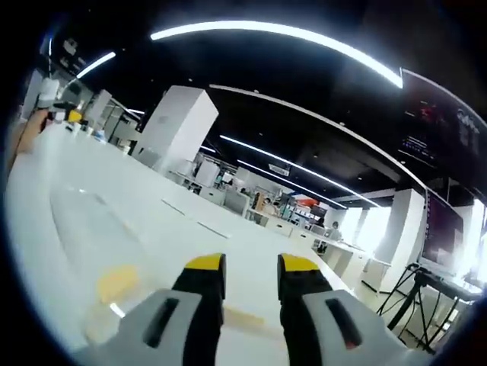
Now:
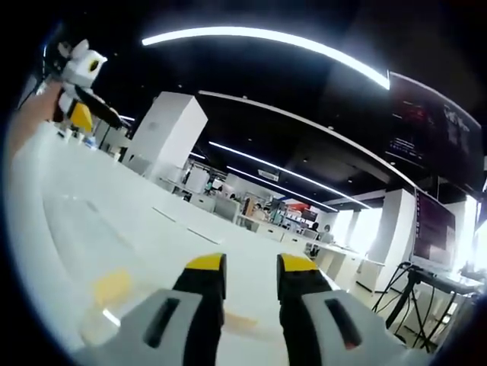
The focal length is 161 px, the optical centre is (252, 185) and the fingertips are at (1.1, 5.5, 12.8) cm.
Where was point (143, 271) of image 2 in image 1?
[149, 266]
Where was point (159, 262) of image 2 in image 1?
[166, 257]
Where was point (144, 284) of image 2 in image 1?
[150, 279]
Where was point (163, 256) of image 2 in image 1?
[171, 251]
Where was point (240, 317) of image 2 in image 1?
[246, 314]
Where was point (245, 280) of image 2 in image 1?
[248, 278]
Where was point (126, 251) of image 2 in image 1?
[134, 245]
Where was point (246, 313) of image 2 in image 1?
[251, 311]
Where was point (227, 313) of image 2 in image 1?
[230, 310]
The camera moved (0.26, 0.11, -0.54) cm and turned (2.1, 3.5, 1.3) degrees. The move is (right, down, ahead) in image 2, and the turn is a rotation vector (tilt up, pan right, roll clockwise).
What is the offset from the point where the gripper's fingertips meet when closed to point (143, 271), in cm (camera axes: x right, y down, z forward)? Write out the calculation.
Same point in image 1: (149, 266)
Lens distortion: too large to triangulate
Depth by eye ≈ 16.9 cm
Right of the camera ≈ -16.0 cm
Down from the camera ≈ 12.5 cm
Offset = (right, down, depth) - fingertips = (-16.0, 12.5, 16.9) - (1.1, 5.5, 12.8) = (-17.1, 7.0, 4.1) cm
Between the fingers? no
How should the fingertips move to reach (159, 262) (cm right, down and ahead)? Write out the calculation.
Same point in image 1: (166, 257)
Lens distortion: too large to triangulate
Depth by eye ≈ 21.7 cm
Right of the camera ≈ -15.9 cm
Down from the camera ≈ 13.2 cm
Offset = (right, down, depth) - fingertips = (-15.9, 13.2, 21.7) - (1.1, 5.5, 12.8) = (-17.0, 7.7, 8.9) cm
Between the fingers? no
